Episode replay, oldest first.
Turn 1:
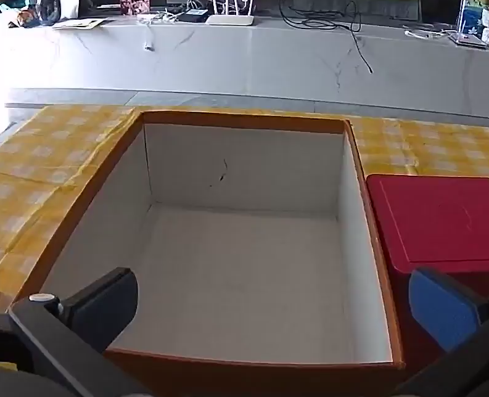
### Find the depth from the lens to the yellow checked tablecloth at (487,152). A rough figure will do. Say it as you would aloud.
Six hundred twenty-three millimetres.

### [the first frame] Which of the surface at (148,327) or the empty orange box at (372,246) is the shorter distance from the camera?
The empty orange box at (372,246).

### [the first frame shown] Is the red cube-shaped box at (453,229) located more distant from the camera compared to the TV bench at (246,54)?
No.

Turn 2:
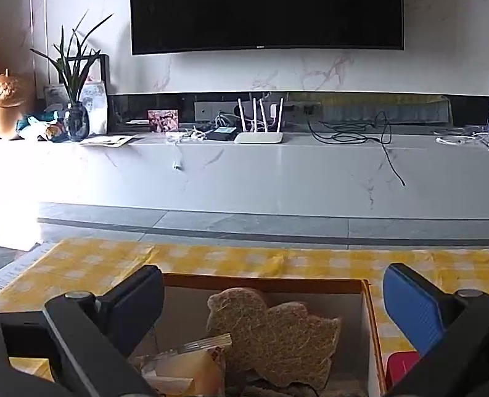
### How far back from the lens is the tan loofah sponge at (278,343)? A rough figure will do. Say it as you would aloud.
Three hundred sixty-two millimetres.

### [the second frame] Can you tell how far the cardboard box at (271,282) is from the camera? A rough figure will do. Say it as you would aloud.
Four hundred five millimetres.

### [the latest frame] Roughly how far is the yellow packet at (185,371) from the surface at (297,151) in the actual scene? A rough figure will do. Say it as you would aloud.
One thousand five hundred eleven millimetres.

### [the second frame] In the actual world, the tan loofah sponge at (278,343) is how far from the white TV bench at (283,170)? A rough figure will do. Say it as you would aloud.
One thousand four hundred seventy-nine millimetres.

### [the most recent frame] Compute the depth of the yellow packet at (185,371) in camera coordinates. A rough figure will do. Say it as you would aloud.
Three hundred twenty-five millimetres.

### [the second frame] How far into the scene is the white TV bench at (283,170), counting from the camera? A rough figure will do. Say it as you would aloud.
One thousand eight hundred eighteen millimetres.

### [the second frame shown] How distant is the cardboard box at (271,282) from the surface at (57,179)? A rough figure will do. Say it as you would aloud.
One thousand nine hundred two millimetres.

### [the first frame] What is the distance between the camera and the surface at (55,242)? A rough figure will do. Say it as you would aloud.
Two hundred seventy-nine millimetres.

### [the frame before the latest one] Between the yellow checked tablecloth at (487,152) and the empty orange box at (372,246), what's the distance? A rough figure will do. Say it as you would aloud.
Four hundred fifty-six millimetres.

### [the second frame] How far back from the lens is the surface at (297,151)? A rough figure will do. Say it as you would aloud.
One thousand seven hundred eighty-two millimetres.

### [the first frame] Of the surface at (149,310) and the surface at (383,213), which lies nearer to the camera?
The surface at (383,213).

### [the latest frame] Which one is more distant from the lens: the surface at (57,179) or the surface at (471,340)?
The surface at (57,179).

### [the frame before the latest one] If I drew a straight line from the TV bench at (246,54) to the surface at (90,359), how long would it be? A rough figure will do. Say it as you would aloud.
One thousand eight hundred ten millimetres.

